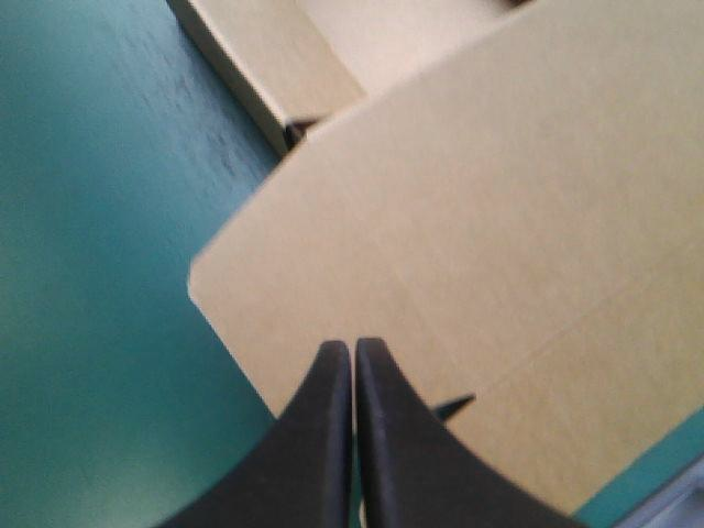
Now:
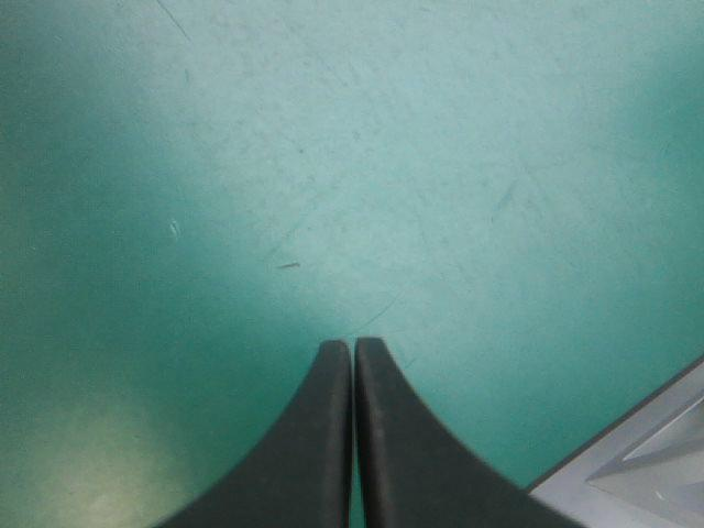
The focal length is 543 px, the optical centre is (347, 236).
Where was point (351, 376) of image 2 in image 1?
on the gripper
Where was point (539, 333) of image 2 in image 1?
hidden
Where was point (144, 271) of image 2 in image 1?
hidden
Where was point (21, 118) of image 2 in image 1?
[172, 349]
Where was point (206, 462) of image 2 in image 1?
out of view
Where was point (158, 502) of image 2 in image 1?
out of view
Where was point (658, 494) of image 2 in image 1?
out of view
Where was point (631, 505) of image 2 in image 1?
out of view
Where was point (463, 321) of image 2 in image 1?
hidden
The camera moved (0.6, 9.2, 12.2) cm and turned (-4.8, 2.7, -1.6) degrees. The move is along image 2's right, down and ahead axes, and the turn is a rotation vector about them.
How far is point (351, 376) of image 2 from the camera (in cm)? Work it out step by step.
Match in image 1: it moves with the camera, so can't triangulate
Depth ≈ 10.1 cm
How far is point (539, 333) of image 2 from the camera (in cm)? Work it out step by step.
Match in image 1: hidden, so can't triangulate
Depth ≈ 23.4 cm
